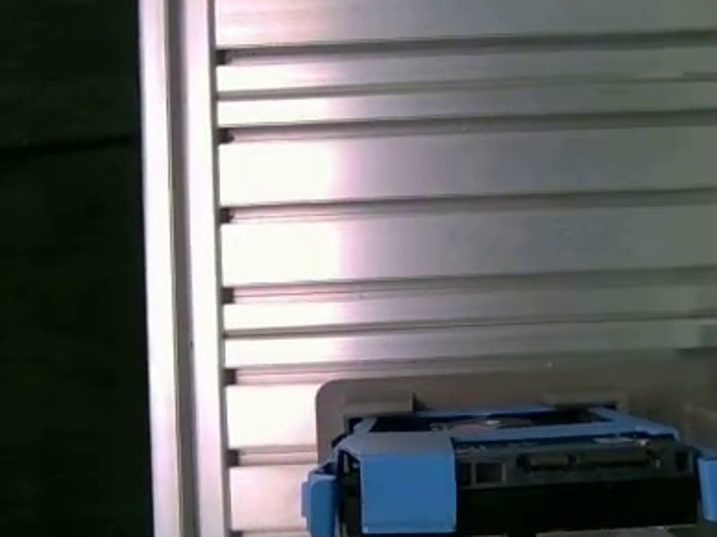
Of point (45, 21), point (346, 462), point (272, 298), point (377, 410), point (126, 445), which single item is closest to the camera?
point (346, 462)

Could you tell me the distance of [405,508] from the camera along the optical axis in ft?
0.64

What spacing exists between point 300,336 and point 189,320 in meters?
0.06

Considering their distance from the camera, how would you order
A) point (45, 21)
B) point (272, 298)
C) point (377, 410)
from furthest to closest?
point (45, 21) → point (272, 298) → point (377, 410)

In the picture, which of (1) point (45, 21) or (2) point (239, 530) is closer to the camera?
(2) point (239, 530)

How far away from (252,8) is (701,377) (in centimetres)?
28.7

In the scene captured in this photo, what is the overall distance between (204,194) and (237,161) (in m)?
0.02

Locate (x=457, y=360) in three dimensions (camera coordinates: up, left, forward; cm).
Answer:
(-4.5, -4.9, 35.3)

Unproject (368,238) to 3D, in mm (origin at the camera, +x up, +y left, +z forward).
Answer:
(14, -6, 363)

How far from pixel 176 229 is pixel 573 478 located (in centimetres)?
24.3

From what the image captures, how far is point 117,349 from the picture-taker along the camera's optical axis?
118.9 cm

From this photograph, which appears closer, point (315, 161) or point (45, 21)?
point (315, 161)

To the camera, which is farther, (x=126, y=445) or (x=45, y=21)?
(x=45, y=21)

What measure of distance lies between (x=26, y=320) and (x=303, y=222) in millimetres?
988

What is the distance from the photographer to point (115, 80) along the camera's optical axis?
1.23 meters

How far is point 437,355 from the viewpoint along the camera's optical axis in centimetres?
35.5

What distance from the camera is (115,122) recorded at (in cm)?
122.0

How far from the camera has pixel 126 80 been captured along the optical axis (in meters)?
1.22

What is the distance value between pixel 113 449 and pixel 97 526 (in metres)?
0.12

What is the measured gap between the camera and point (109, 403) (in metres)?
1.18

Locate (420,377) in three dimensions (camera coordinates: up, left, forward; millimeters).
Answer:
(-53, -30, 350)

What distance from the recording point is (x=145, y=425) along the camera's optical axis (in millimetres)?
1176

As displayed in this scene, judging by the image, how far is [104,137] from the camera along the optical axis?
4.011 ft
